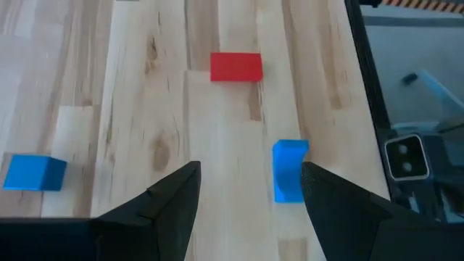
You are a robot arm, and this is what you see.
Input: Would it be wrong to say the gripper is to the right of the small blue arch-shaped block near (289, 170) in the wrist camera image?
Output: yes
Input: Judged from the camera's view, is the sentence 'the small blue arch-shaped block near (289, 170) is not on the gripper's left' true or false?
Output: true
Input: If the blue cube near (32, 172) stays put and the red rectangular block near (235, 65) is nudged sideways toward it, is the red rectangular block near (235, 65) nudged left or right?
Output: left
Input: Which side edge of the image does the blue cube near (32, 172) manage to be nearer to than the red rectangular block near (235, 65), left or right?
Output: left
